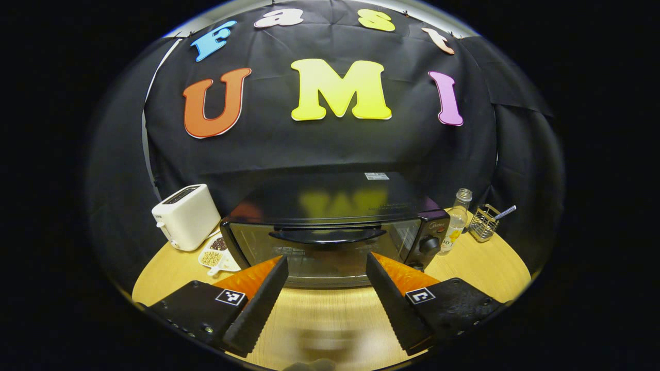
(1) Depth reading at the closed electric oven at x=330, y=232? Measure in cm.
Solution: approx. 17.9 centimeters
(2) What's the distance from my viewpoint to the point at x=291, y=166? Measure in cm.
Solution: approx. 51.5 centimeters
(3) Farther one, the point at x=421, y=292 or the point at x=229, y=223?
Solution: the point at x=229, y=223
